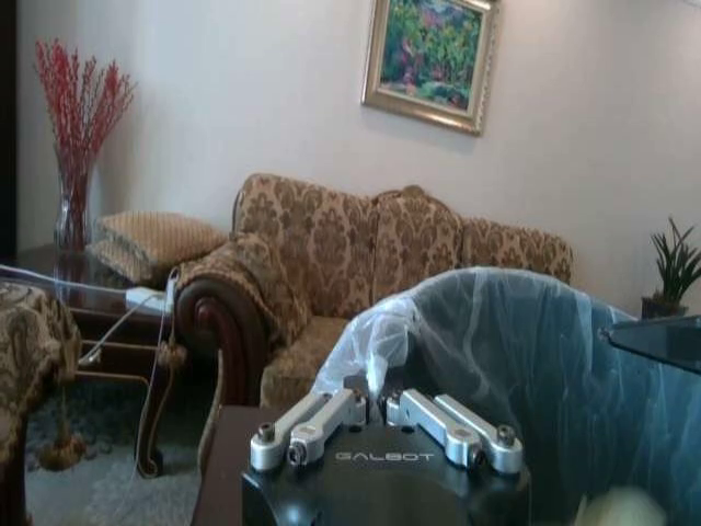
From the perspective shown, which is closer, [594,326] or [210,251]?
[594,326]

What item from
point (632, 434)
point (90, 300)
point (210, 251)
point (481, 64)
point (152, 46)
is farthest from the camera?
point (481, 64)

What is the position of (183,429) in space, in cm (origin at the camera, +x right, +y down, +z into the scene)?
(-74.9, 53.7, 154.9)

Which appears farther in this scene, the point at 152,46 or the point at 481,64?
the point at 481,64

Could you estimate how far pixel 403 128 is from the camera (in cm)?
225.1

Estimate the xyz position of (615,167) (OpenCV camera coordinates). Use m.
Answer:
(1.894, -0.534, 2.577)

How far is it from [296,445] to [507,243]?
218.3 centimetres

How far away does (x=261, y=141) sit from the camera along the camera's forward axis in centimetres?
209.5

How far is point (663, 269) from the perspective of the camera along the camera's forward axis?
255.8 cm

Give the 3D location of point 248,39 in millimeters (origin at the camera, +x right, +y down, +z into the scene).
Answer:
(-607, -960, 2023)

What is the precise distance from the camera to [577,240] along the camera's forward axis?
257.5 cm

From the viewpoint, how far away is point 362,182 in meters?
2.23

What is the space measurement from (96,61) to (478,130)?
222.8cm

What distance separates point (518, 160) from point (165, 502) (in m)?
2.43

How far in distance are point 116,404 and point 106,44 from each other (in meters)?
1.41

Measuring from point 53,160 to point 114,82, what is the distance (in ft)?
1.51

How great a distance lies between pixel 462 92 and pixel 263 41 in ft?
4.09

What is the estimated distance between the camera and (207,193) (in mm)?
2065

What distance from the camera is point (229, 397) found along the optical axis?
4.289 ft

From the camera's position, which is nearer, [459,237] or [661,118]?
[459,237]

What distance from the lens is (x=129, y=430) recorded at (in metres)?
1.55

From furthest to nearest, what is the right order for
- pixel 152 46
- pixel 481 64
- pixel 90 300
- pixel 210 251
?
pixel 481 64 > pixel 152 46 > pixel 210 251 > pixel 90 300

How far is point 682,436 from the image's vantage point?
0.23 m
